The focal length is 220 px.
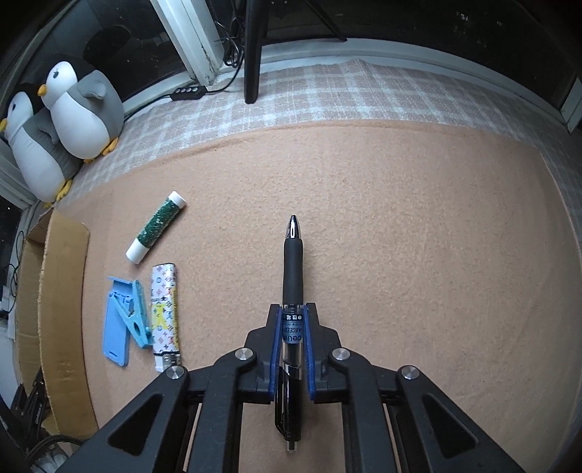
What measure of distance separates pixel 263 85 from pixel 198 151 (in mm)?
129

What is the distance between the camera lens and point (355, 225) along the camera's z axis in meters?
0.148

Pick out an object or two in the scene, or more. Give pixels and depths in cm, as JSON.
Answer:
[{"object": "light blue clothes peg", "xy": [136, 315], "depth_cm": 13.9}, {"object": "patterned white lighter", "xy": [166, 313], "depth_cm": 13.8}, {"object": "green-and-white tube", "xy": [156, 226], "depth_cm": 16.1}, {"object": "light blue plastic phone stand", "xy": [116, 328], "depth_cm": 14.7}]

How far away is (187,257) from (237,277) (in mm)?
47

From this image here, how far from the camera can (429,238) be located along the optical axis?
13.6 cm

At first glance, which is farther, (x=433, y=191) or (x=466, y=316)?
(x=433, y=191)

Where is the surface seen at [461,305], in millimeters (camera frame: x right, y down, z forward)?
(116, 36, 118)

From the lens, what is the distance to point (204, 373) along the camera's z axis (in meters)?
0.069

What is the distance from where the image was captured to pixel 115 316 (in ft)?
0.492

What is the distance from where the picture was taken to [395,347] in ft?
0.393

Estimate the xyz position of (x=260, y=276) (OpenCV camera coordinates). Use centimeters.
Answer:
(-2.1, 1.6, 14.7)

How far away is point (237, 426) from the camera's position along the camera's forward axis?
0.048 m

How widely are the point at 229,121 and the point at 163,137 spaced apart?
3.80 inches

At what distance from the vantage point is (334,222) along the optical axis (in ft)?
0.494

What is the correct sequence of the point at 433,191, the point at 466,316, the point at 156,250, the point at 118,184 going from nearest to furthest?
the point at 466,316
the point at 433,191
the point at 156,250
the point at 118,184

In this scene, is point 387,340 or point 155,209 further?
point 155,209

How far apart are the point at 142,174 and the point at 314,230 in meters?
0.208

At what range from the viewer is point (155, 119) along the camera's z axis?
24.5cm
